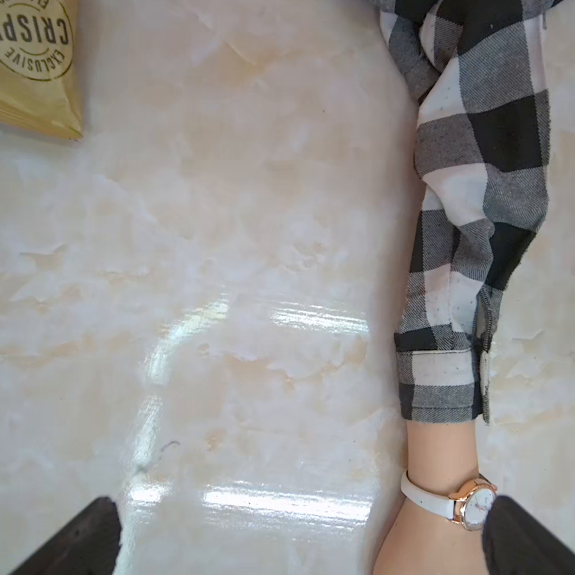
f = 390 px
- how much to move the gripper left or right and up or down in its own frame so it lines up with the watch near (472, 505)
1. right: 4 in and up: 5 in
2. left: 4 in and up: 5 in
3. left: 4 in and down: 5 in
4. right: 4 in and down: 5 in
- 4. right: 4 in and down: 5 in
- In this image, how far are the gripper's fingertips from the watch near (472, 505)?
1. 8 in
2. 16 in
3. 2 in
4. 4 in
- 1. 8 in
